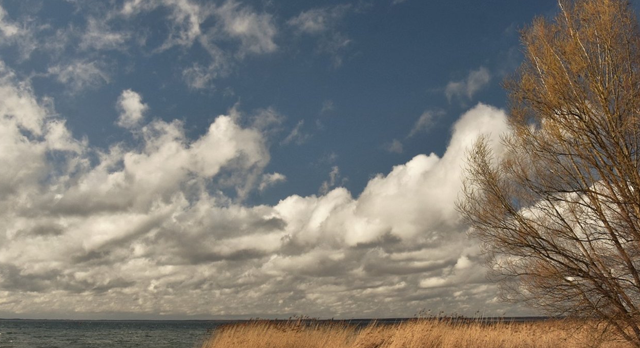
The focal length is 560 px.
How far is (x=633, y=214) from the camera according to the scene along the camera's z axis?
11.7 metres

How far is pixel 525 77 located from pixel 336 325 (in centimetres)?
1831

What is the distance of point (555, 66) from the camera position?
12.6 metres

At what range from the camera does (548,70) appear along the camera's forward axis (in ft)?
42.0

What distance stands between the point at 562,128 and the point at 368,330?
50.6 feet

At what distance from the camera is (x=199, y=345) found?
3890 centimetres

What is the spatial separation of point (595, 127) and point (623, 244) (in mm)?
2651

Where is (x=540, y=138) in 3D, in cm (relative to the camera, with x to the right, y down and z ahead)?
(507, -80, 1261)

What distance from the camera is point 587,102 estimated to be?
1236 centimetres

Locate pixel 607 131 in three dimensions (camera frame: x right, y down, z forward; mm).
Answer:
(6365, -936, 12070)

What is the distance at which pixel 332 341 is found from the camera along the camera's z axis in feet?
84.6

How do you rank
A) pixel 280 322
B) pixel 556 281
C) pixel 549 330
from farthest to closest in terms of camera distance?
pixel 280 322 → pixel 549 330 → pixel 556 281

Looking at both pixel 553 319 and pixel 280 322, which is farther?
pixel 280 322

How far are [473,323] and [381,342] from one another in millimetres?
4133

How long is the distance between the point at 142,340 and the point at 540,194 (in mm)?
49173

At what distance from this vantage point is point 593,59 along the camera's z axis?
12.5 metres

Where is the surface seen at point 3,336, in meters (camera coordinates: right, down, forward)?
(-30.86, 16.05, 56.02)

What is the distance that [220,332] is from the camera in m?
29.8

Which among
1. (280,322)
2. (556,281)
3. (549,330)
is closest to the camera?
(556,281)

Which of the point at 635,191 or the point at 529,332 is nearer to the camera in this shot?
the point at 635,191

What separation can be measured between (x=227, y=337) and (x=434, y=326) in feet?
37.2

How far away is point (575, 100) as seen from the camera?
1237cm
